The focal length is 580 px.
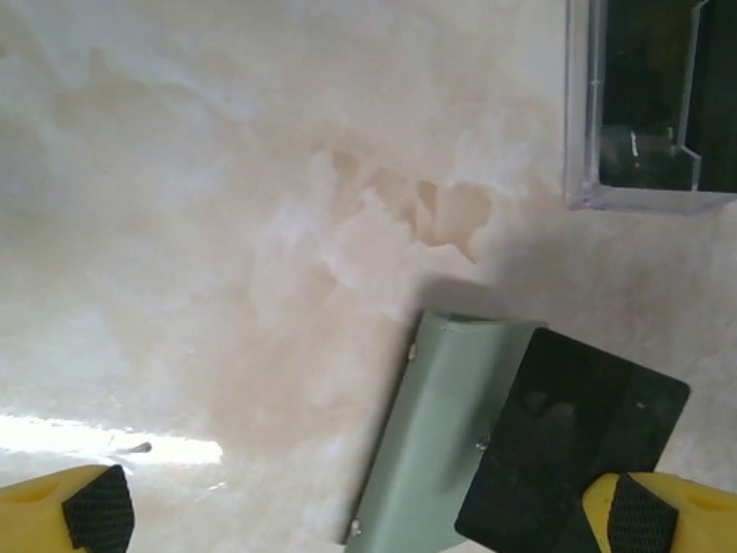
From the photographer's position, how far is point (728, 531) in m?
0.069

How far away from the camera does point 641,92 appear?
0.723 feet

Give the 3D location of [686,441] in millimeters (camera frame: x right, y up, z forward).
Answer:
(237, -123, 427)

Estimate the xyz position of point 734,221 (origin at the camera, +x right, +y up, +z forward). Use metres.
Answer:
(0.229, 0.034, 0.361)

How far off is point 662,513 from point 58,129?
0.138 meters

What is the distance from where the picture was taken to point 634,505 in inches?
3.39

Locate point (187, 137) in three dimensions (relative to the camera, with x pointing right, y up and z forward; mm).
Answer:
(-46, 35, 147)

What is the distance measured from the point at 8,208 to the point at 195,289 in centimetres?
4.9

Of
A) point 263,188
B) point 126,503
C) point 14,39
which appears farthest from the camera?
point 263,188

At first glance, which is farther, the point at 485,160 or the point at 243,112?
the point at 485,160

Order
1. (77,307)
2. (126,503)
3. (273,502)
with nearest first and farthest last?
(126,503) < (77,307) < (273,502)

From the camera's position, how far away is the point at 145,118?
5.49 inches

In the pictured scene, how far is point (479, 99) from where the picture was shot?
20.2cm

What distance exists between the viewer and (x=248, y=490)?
19.3 cm

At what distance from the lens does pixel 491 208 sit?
0.223m

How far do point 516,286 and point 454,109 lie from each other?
3.36 inches

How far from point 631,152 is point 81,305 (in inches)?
8.13

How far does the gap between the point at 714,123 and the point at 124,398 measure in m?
0.218

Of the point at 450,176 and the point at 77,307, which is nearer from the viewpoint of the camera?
the point at 77,307

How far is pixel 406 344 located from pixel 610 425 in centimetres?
7.6

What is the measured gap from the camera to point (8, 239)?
130mm

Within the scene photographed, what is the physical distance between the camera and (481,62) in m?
0.198

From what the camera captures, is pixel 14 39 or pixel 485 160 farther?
pixel 485 160
